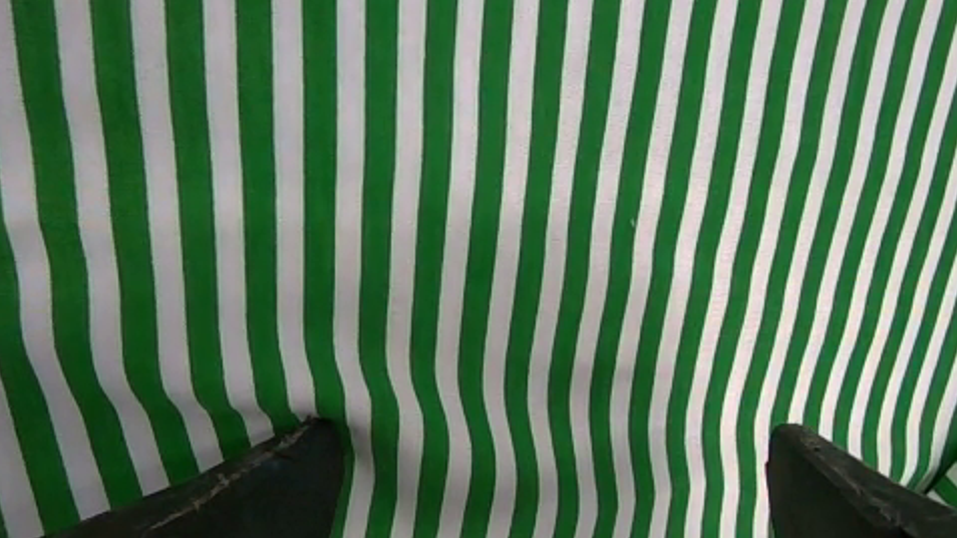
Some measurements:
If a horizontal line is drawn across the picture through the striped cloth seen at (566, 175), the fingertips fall below it.
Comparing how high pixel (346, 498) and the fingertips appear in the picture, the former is lower.
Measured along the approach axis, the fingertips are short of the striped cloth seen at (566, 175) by 37 millimeters.
